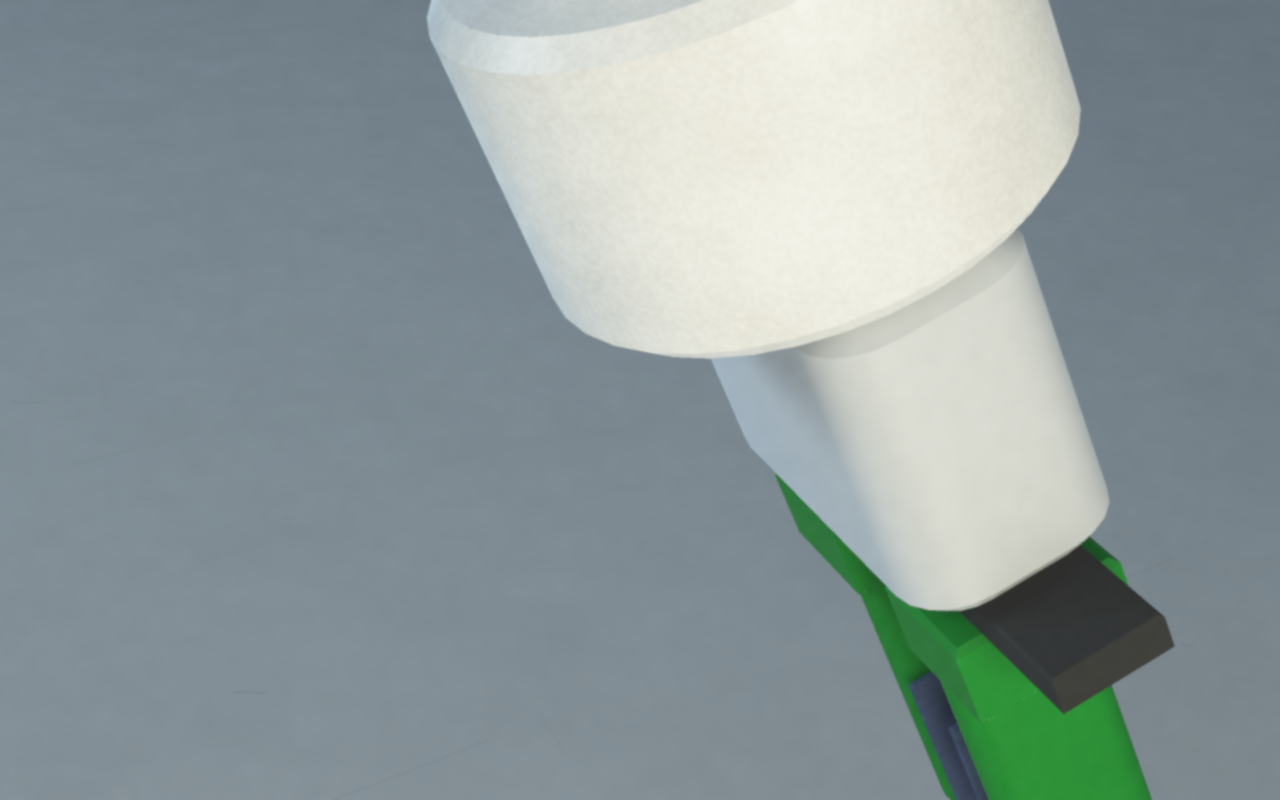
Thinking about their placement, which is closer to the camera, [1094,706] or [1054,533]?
[1054,533]

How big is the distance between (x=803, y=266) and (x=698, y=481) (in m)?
0.857

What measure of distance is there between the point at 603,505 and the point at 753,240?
83.4 cm

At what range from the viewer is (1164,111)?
1.766 metres

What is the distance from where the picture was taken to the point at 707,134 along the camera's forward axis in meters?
0.251

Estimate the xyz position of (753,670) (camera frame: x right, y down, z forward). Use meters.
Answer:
(0.047, 0.111, 0.942)

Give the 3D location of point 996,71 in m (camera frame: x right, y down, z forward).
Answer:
(0.041, -0.037, 0.261)

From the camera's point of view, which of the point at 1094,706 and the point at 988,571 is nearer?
the point at 988,571

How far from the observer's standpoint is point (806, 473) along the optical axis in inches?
12.16

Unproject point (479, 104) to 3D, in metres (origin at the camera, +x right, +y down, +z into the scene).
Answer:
(-0.019, -0.034, 0.267)

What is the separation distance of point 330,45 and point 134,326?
679 mm

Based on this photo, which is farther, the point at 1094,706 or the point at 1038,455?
the point at 1094,706

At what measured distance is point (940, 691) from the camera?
34.5 cm

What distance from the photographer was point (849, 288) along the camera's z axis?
26.2 cm

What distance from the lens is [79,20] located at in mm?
2007

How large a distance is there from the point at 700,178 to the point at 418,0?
6.184 feet

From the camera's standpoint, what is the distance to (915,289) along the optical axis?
0.264 m

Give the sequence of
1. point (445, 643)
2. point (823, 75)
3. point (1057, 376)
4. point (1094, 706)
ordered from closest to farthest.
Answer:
point (823, 75) → point (1057, 376) → point (1094, 706) → point (445, 643)

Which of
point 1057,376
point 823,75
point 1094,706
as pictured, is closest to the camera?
point 823,75

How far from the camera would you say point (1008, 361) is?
10.87 inches

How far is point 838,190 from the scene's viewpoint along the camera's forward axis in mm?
255

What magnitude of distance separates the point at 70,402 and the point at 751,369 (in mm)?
947

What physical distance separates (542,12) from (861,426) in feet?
0.206
